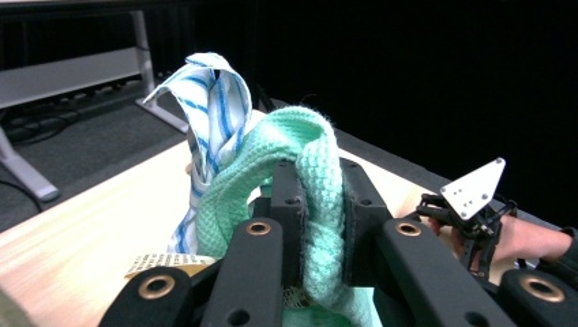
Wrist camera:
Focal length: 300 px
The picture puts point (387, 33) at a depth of 121 centimeters.
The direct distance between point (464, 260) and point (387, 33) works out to 108 centimeters.
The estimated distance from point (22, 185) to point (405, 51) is 171 centimeters.
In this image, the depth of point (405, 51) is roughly 120 centimeters.
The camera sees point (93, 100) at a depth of 190 centimeters.
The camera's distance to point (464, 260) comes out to 38 centimeters.
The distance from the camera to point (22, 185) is 126 centimeters.
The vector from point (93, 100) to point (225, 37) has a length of 103 centimeters.
